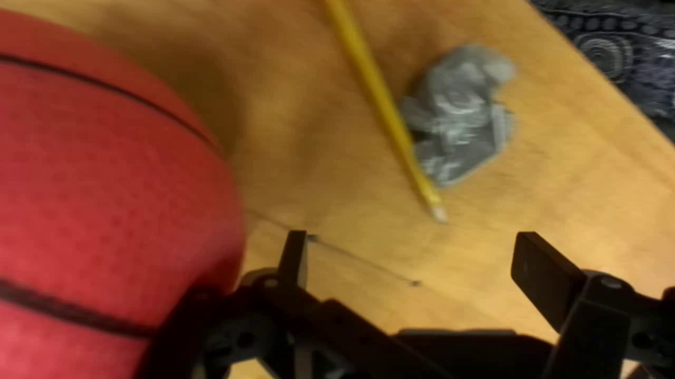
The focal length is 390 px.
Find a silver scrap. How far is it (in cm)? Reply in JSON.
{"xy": [460, 124], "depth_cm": 15.9}
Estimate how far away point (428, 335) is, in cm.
9.3
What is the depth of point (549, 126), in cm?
20.1
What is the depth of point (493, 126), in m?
0.160
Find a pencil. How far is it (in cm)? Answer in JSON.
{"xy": [348, 30], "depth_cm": 14.9}
